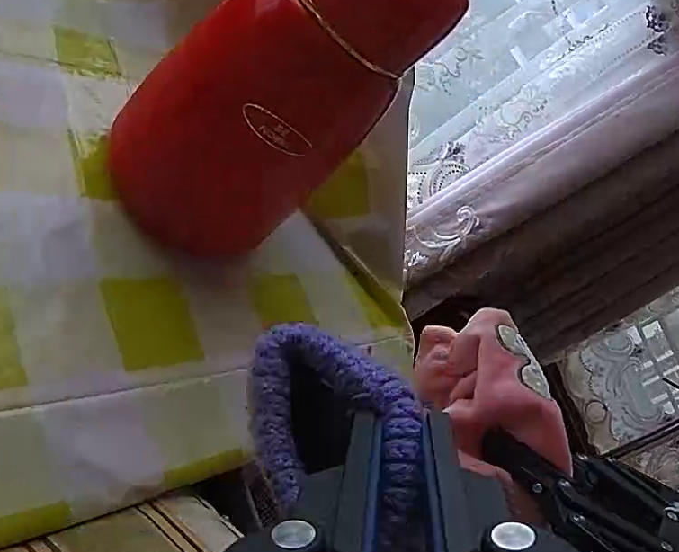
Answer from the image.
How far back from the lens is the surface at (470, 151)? 134.5 cm.
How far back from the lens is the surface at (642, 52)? 109.1 cm.
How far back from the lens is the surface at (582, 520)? 20.7 cm.
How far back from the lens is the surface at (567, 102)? 122.8 cm.
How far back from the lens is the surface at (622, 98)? 112.2 cm.
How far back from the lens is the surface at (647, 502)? 24.1 cm.
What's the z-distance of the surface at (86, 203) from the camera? 31.2 cm.
